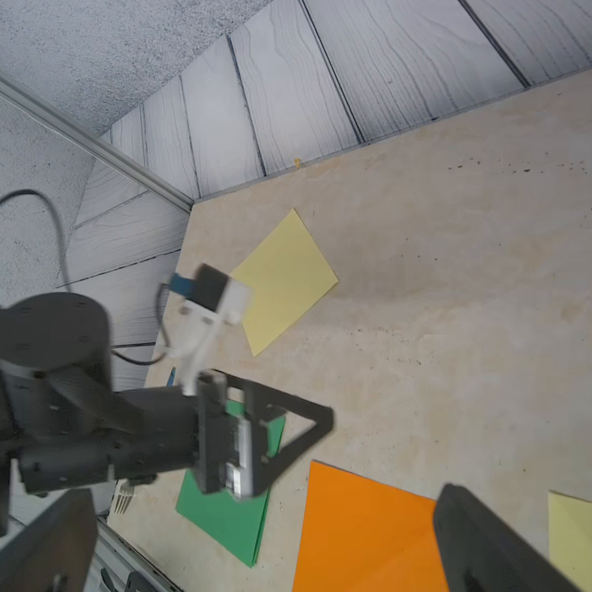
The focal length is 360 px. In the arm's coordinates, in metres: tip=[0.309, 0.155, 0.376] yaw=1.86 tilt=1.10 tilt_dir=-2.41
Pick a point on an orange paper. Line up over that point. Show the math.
Orange paper: at (367, 536)
Spot straight below the gripper: (516, 490)
Gap right in the image ≈ -0.160 m
Gap up in the image ≈ -0.045 m
Image right, in the arm's axes = (cos(yaw), sin(yaw)) = (cos(1.86), sin(1.86)) = (-0.285, 0.958)
Image up, in the arm's axes = (-sin(yaw), cos(yaw)) = (-0.958, -0.285)
Move = gap right * image right + gap up * image up = -0.160 * (-0.285, 0.958) + (-0.045) * (-0.958, -0.285) = (0.089, -0.140) m
New position = tip + move = (0.309, 0.155) + (0.089, -0.140) = (0.398, 0.015) m
Distance to move = sqrt(0.089^2 + (-0.140)^2) = 0.166 m
Lined up before the move (within 0.02 m)? 0.166 >= 0.02, so no
